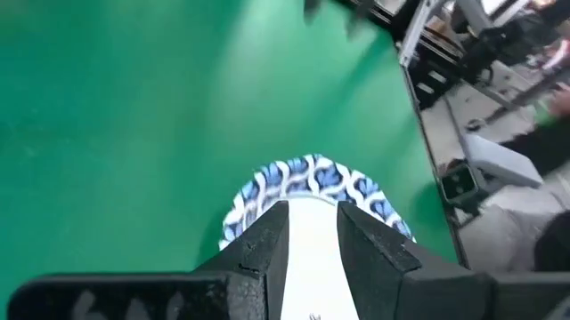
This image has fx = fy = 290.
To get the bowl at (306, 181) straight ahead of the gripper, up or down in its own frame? down
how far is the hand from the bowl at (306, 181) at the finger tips 15.1 cm
